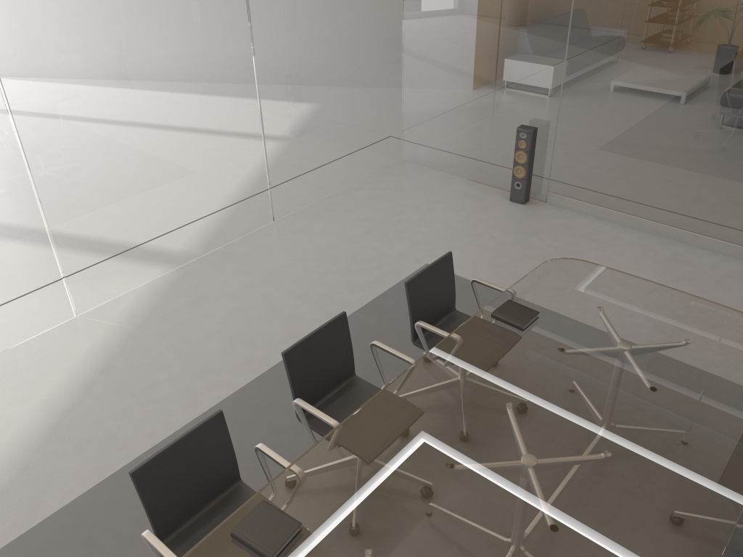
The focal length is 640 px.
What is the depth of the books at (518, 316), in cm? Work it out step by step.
Edge pixels: (497, 307), (532, 322)
Real span ~ 19.1 cm
Span in pixels = sqrt((532 - 497)**2 + (322 - 307)**2) = 38 px
Depth = focal length * real span / span in pixels = 640 * 19.1 / 38 = 321.7 cm
